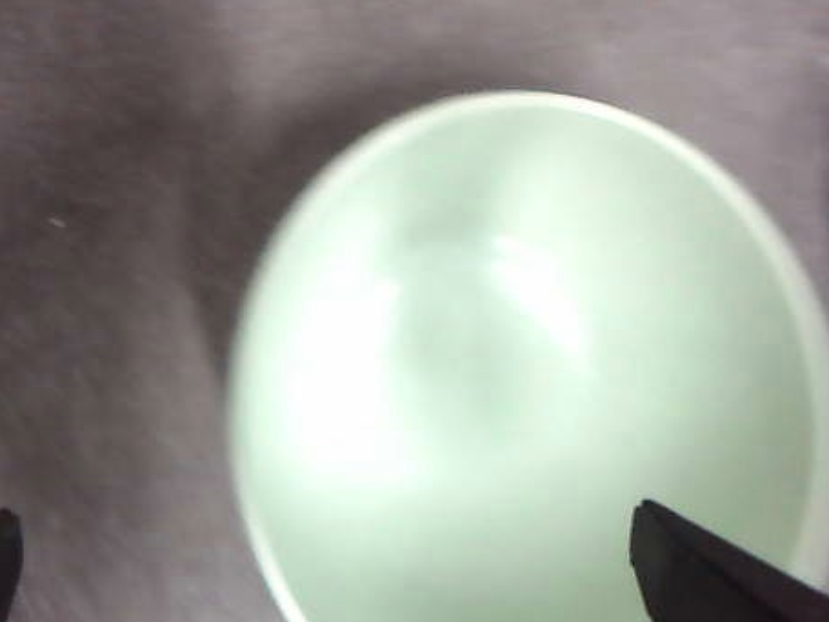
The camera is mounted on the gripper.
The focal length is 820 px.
The fingertips would draw level with the green bowl near (524, 321) after a forward move of 106 mm.
The lateral correction needed for the green bowl near (524, 321) is to the right.
